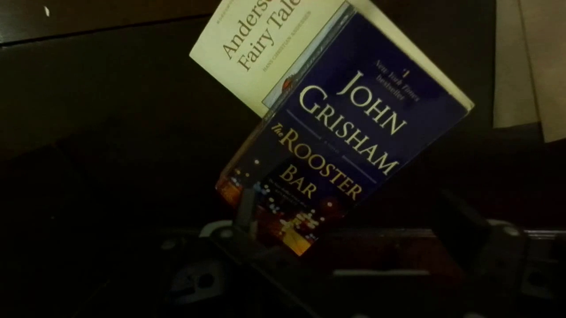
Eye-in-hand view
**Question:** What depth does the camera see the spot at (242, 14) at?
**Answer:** It's 256 millimetres away.

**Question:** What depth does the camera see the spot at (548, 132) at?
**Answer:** It's 267 millimetres away.

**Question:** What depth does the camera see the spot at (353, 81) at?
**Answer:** It's 230 millimetres away.

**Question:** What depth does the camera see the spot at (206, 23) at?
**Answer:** It's 280 millimetres away.

